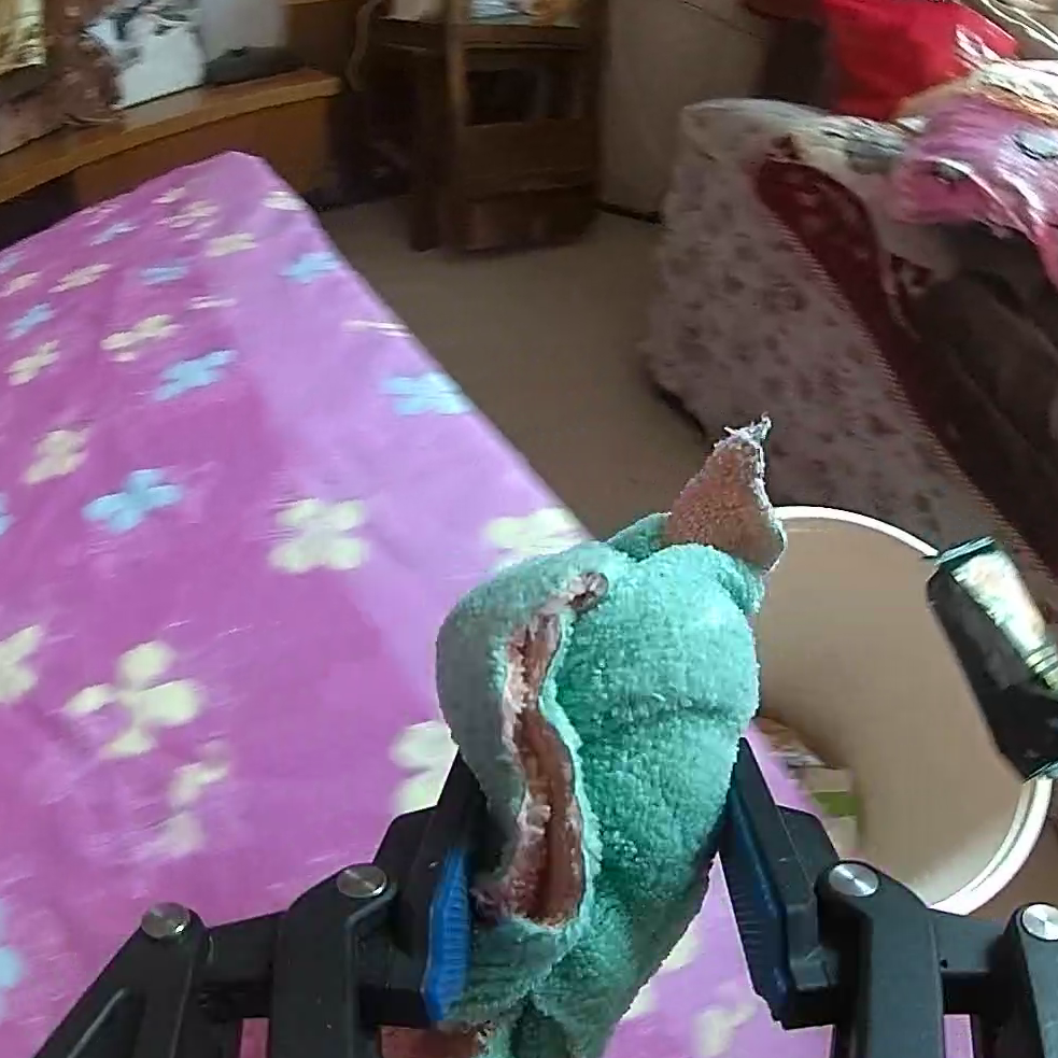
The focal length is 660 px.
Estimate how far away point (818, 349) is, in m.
0.699
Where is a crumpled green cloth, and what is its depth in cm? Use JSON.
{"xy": [630, 711], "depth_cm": 9.3}
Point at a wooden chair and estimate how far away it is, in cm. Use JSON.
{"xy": [492, 66], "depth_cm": 101.5}
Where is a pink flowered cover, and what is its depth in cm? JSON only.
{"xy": [61, 550], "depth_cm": 21.3}
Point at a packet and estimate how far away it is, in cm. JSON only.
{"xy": [990, 620], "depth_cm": 17.6}
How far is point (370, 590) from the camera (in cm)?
22.9
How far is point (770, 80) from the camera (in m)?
1.178
